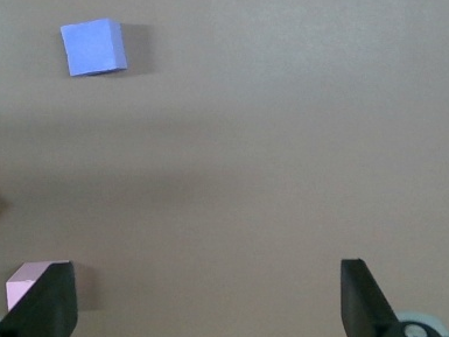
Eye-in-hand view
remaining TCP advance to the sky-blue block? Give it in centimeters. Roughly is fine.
roughly 40 centimeters

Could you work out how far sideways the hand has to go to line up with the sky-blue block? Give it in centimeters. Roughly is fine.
16 centimeters left

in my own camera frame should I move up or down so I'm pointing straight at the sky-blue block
up

